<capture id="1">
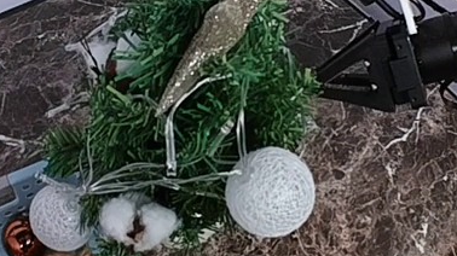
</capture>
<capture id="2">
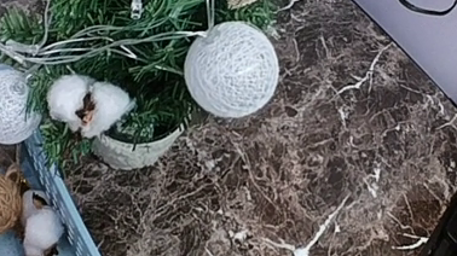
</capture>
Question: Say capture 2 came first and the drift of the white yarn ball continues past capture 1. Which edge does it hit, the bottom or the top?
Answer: The bottom.

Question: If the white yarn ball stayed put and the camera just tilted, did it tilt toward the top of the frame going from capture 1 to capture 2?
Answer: No.

